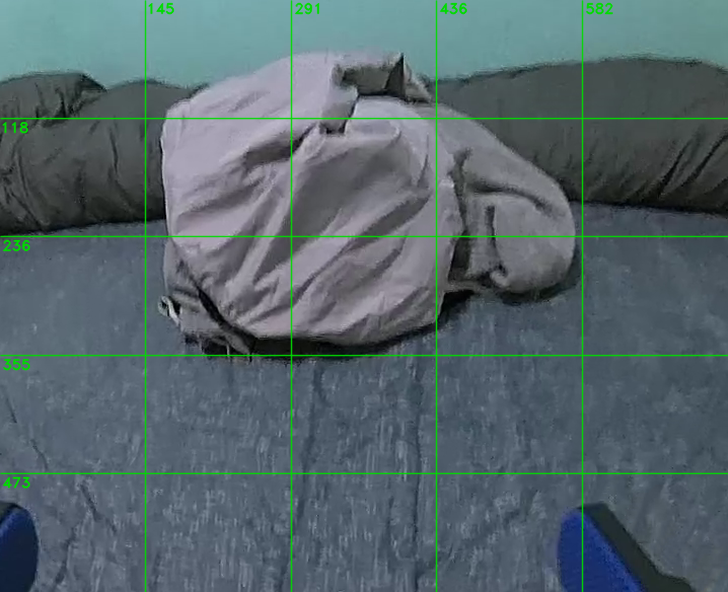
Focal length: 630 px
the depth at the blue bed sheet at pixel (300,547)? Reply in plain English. 477 mm from the camera.
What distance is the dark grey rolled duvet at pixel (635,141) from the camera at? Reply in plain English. I'd say 936 mm.
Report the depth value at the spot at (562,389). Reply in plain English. About 638 mm from the camera.
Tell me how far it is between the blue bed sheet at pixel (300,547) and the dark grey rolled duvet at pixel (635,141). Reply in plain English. Close to 813 mm.
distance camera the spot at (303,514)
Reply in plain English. It's about 507 mm away.
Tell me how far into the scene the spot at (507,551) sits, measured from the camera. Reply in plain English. Depth: 469 mm.
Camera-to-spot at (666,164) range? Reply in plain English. About 929 mm.
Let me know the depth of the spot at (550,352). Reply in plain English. Somewhere near 693 mm.
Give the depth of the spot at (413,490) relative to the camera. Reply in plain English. 526 mm from the camera.
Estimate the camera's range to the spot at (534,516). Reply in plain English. Roughly 499 mm.
